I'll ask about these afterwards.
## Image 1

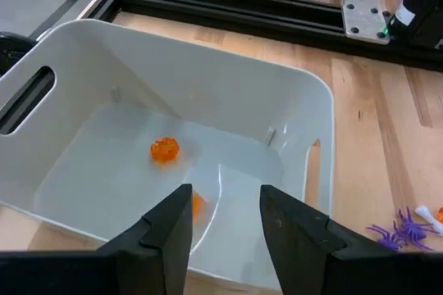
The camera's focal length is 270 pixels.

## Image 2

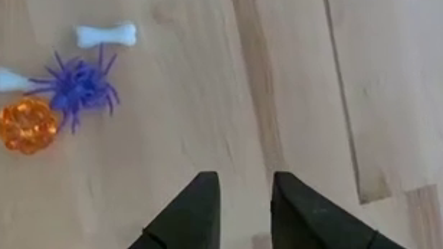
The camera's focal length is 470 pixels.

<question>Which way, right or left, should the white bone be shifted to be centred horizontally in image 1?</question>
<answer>Left.</answer>
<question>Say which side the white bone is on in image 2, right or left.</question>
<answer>Left.</answer>
